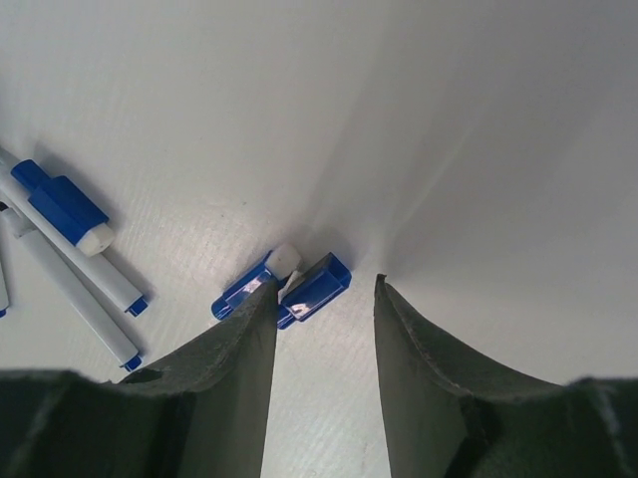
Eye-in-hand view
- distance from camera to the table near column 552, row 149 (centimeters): 12.8
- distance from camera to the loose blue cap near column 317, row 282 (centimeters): 15.1
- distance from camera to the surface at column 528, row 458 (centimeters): 4.1
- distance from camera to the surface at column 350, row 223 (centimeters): 15.0
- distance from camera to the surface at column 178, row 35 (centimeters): 13.8
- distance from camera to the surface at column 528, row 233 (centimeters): 13.9
